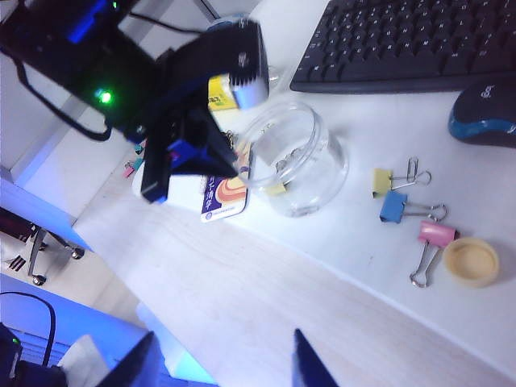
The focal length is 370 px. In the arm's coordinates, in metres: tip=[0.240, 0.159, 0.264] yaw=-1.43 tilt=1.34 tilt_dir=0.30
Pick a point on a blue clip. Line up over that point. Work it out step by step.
Blue clip: pixel (393, 209)
Where the gripper would land: below the image
Offset right in the image ≈ 0.018 m
Offset up in the image ≈ 0.162 m
Image right, in the arm's axes = (cos(yaw), sin(yaw)) = (cos(-1.43), sin(-1.43)) = (0.140, -0.990)
Image up, in the arm's axes = (-sin(yaw), cos(yaw)) = (0.990, 0.140)
Move = offset right × image right + offset up × image up = 0.018 × (0.140, -0.990) + 0.162 × (0.990, 0.140) = (0.163, 0.005) m
Goal = tip + move = (0.240, 0.159) + (0.163, 0.005) = (0.403, 0.164) m
Length of the move = √(0.163² + 0.005²) = 0.163 m
Already lined up (within 0.02 m)? 0.163 ≥ 0.02, so no
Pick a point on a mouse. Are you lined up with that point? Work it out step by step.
Mouse: pixel (482, 117)
Where the gripper would land: below the image
Offset right in the image ≈ 0.102 m
Offset up in the image ≈ 0.195 m
Image right, in the arm's axes = (cos(yaw), sin(yaw)) = (cos(-1.43), sin(-1.43)) = (0.140, -0.990)
Image up, in the arm's axes = (-sin(yaw), cos(yaw)) = (0.990, 0.140)
Move = offset right × image right + offset up × image up = 0.102 × (0.140, -0.990) + 0.195 × (0.990, 0.140) = (0.207, -0.074) m
Goal = tip + move = (0.240, 0.159) + (0.207, -0.074) = (0.447, 0.085) m
Length of the move = √(0.207² + (-0.074)²) = 0.220 m
Lined up (within 0.02 m)? 0.220 ≥ 0.02, so no
